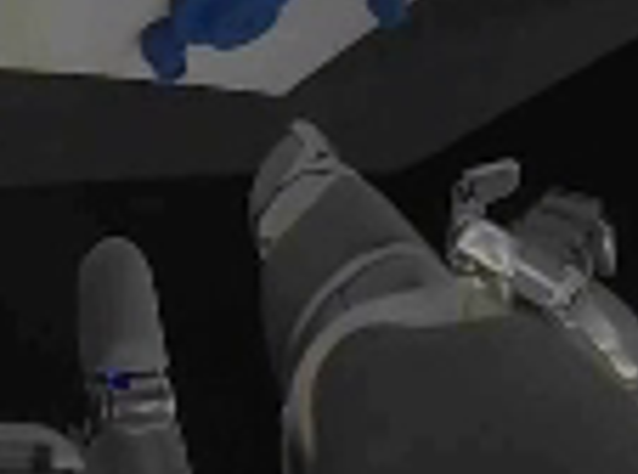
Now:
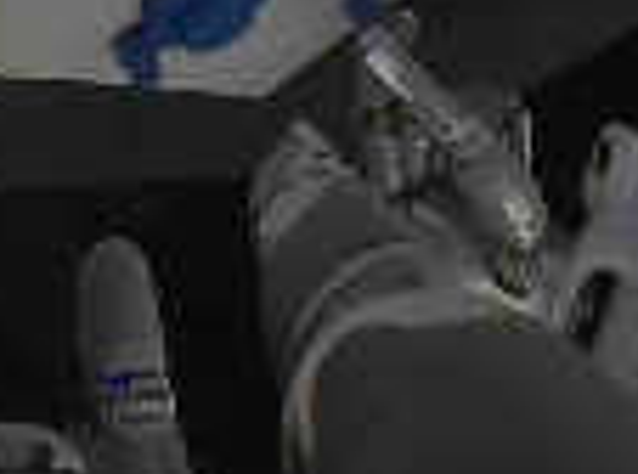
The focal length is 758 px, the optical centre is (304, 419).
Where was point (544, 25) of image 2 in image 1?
[563, 24]
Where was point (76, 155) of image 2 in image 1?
[99, 149]
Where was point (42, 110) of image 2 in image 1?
[67, 104]
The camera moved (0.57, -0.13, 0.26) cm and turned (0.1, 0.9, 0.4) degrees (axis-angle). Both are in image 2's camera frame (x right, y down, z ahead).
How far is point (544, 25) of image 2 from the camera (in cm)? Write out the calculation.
In image 1: (563, 24)
Lens distortion: too large to triangulate
Estimated depth ~ 57.9 cm
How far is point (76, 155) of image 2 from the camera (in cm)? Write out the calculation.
In image 1: (99, 149)
Lens distortion: too large to triangulate
Estimated depth ~ 44.7 cm
